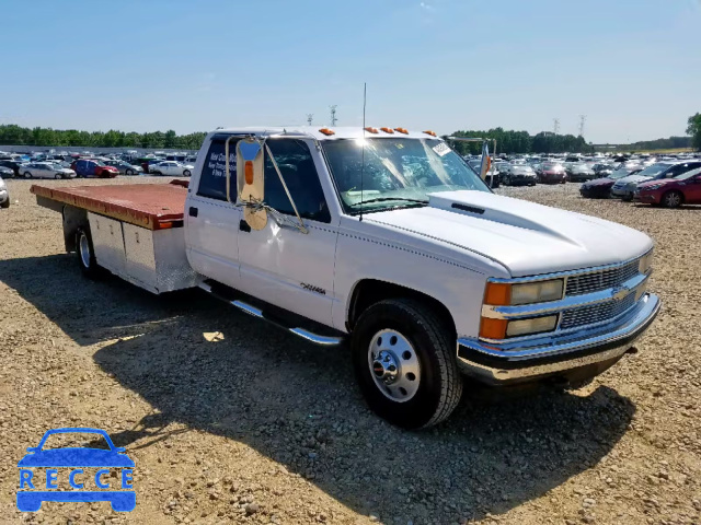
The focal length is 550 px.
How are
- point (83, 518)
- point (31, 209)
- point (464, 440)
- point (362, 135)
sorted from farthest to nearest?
1. point (31, 209)
2. point (362, 135)
3. point (464, 440)
4. point (83, 518)

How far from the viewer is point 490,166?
18.4 ft

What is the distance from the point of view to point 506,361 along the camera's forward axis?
3.03 m

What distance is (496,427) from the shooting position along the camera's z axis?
3801 millimetres

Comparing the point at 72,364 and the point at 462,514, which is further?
the point at 72,364

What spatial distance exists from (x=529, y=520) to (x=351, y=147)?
2862 mm

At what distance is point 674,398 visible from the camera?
420cm

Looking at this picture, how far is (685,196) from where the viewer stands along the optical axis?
709 inches

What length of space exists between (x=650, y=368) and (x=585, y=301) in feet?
6.51

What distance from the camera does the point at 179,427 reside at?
3.76 metres

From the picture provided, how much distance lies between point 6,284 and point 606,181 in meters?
21.6

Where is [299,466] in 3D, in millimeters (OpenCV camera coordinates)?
(-306, 1229, 3330)

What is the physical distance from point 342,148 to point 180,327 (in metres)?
2.60

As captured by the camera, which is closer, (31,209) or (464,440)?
(464,440)

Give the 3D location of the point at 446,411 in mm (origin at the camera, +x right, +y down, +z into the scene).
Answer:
(597, 931, 3447)

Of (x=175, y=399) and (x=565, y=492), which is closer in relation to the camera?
(x=565, y=492)

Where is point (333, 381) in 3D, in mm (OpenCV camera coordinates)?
(-136, 955, 4449)

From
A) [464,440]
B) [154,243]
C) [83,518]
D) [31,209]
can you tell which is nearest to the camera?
[83,518]

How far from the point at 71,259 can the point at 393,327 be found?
7.05 m

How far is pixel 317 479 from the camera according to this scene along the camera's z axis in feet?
10.5

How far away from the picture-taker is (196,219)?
532cm

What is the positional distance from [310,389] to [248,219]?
1.40 m

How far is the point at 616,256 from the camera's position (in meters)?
3.42
